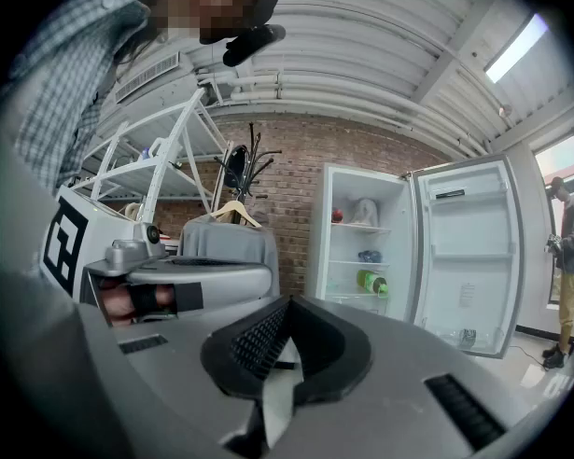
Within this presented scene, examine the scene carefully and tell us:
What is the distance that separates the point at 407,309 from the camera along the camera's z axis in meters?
0.488

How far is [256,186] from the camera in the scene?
121.4cm

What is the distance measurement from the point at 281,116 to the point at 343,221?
1341mm

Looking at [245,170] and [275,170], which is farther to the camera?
[275,170]

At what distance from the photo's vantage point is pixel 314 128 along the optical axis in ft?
4.209

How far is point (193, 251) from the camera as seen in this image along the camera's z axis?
22.64 inches

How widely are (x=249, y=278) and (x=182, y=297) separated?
0.180ft

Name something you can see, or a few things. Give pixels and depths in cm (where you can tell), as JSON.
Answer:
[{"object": "hanger", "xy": [239, 208]}, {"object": "green bottle", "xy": [372, 282], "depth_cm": 68.1}, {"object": "coat stand", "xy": [245, 171], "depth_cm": 74.1}, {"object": "person", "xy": [568, 266]}, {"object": "white fridge", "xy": [365, 245], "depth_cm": 96.9}, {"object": "white rack", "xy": [169, 153]}]

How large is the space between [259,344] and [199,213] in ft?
4.545

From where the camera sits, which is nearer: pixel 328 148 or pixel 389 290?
pixel 389 290

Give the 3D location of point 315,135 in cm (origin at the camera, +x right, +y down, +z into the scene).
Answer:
(27.7, -96.2, 126.8)

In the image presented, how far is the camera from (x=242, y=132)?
1.303 meters

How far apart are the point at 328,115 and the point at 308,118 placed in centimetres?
24.7

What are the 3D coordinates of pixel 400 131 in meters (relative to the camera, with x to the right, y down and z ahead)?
(1.417, -1.253, 1.241)

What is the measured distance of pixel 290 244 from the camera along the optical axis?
113.7 cm

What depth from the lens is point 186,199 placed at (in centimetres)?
112.5

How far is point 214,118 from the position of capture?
1.356 m

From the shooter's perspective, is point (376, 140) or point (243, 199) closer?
point (243, 199)
